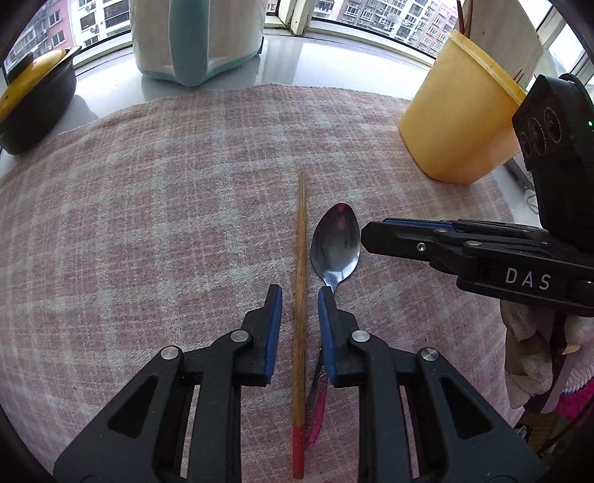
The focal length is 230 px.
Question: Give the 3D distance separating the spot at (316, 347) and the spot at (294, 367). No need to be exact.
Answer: Around 18 mm, point to point.

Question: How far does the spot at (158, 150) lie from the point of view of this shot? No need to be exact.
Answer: I'd estimate 151 mm.

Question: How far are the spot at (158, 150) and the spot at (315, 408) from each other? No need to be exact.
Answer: About 217 mm apart.

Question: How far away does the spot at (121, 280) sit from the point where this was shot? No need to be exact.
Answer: 112 mm, roughly.

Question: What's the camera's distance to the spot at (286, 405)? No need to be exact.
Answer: About 109 mm.

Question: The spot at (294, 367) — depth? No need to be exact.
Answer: It's about 118 mm away.

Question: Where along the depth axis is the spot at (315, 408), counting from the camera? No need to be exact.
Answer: 111 mm from the camera.

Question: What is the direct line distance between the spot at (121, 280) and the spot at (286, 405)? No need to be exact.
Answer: It comes to 128 mm.

